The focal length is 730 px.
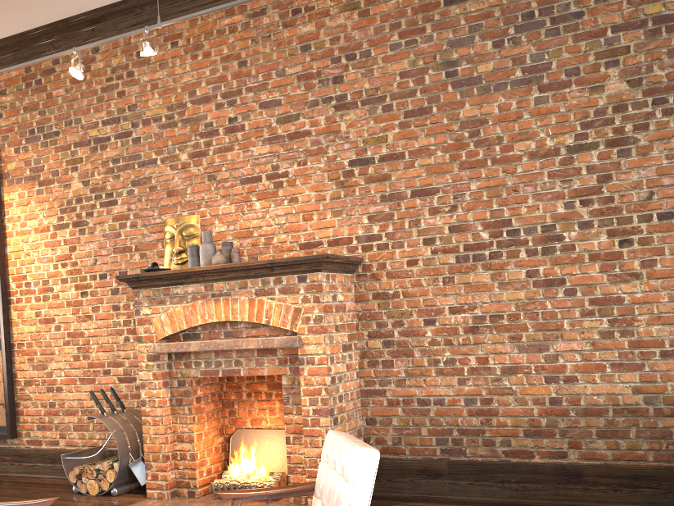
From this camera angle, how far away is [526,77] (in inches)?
210

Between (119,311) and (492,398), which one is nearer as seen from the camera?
(492,398)

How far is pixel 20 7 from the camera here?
6.90m

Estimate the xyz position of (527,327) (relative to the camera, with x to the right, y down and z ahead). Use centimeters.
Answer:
(138, 54, 520)

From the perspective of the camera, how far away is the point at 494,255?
535 cm

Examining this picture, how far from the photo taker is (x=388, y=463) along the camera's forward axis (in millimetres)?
5615

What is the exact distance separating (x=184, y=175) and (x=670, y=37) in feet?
13.3

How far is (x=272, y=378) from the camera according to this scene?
6122 millimetres

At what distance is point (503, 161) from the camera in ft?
17.6

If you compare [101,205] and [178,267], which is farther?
[101,205]

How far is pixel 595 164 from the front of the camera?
5.07 meters

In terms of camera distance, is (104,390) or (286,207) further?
(104,390)

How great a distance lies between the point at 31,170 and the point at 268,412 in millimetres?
3614

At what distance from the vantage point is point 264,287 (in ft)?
18.4

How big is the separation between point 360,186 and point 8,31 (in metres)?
4.02

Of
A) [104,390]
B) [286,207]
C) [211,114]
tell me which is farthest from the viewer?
[104,390]

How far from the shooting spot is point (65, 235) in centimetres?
733

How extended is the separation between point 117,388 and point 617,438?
14.9ft

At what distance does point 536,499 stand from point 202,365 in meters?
2.83

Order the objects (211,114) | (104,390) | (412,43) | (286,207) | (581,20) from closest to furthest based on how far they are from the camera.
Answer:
(581,20)
(412,43)
(286,207)
(211,114)
(104,390)

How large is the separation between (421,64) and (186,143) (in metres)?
2.27

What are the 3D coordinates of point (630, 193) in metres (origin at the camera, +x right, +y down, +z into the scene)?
(2.00, -0.40, 4.95)

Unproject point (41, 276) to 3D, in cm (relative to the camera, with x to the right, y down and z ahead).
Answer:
(-299, 25, 746)
